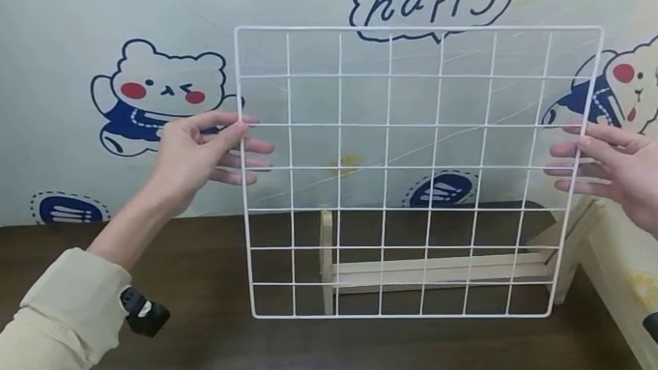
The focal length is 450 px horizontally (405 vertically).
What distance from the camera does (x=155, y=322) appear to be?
15.70 inches

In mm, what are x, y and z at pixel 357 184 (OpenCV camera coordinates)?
(51, 0, 819)

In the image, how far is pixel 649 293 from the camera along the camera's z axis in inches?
22.24

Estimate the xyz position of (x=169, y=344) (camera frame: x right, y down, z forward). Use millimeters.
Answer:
(-228, 253, 637)

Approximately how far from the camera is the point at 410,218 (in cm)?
117.3

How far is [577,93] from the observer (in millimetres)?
664

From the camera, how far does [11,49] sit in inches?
20.59

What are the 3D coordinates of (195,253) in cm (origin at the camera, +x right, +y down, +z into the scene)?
(-22.7, 12.8, 76.3)

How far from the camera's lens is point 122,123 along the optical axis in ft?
2.020

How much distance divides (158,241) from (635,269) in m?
0.721

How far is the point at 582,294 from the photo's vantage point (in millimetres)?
701

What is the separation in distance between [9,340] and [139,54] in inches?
14.37

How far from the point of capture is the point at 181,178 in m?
0.406

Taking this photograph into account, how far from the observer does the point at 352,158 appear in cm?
74.2
